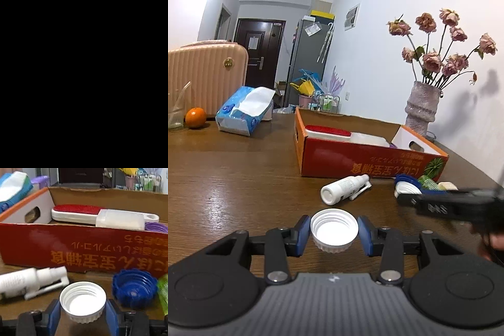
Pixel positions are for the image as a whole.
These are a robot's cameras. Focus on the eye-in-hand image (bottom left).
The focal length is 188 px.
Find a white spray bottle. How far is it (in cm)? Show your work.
Location: (25, 282)
Edges: (24, 269), (31, 298)
Apparent size = sqrt((31 - 24)**2 + (298 - 269)**2) = 30 px
Actual size ~ 3.5 cm
Depth = focal length * actual size / apparent size = 188 * 3.5 / 30 = 21.9 cm
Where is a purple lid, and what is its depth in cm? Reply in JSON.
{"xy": [157, 226], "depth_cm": 33.4}
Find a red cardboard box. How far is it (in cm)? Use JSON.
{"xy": [108, 254], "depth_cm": 22.8}
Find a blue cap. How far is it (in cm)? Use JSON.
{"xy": [135, 288], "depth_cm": 19.8}
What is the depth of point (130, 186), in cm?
256.0
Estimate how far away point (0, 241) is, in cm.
25.0
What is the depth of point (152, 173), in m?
2.119
